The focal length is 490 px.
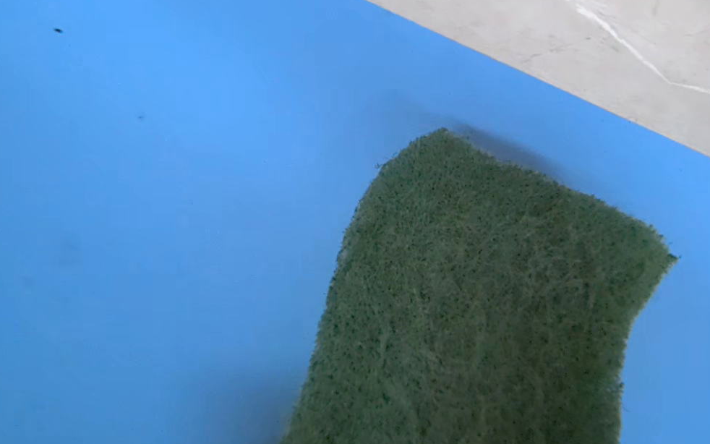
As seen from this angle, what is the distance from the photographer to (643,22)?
0.305 meters

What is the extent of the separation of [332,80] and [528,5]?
23.1 cm

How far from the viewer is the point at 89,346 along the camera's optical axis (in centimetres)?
11.2

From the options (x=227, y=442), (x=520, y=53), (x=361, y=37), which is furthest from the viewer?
(x=520, y=53)

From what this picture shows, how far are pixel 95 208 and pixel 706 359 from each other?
17.6 centimetres

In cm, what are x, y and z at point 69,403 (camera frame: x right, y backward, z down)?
(-5.9, -10.7, 3.6)

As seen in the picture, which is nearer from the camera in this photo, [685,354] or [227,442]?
[227,442]

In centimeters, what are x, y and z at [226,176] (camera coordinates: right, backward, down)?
(-3.3, -13.6, -1.1)

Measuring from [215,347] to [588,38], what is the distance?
32.1cm

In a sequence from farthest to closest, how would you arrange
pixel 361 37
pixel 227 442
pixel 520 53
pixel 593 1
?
pixel 520 53, pixel 593 1, pixel 361 37, pixel 227 442

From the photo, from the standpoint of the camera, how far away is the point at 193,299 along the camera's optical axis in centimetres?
12.0

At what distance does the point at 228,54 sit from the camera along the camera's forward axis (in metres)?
0.153

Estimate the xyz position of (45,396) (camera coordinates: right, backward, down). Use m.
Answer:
(-0.063, -0.107, 0.034)

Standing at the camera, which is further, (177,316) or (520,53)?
(520,53)

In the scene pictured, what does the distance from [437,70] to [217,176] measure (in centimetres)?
8.1

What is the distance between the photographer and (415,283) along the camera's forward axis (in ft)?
0.331

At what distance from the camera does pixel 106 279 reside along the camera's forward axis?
0.390ft

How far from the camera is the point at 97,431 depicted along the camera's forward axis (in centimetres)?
10.6

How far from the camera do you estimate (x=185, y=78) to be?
14.7 cm

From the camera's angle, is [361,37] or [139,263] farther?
[361,37]

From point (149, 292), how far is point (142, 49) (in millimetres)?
69

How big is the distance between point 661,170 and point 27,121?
196 millimetres

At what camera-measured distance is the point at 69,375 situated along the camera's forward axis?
10.9cm
